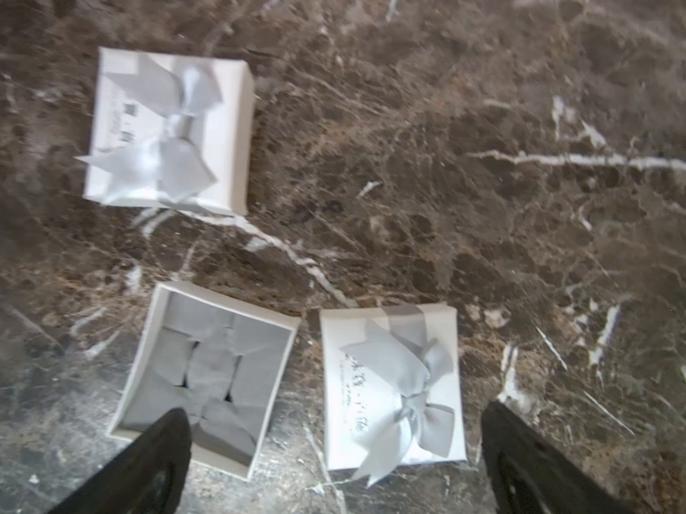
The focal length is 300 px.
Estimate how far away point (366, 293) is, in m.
0.18
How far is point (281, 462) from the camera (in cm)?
17.6
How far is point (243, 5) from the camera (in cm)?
19.2
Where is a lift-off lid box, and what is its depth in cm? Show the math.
Position in the image: (206, 378)
Edges: (135, 355), (274, 400)
Size in the image = √((274 − 135)² + (400 − 355)²) = 146 px
Physical size ≈ 7.0 cm
Depth = focal length × physical size / size in the image = 300 × 7.0 / 146 = 14.4 cm
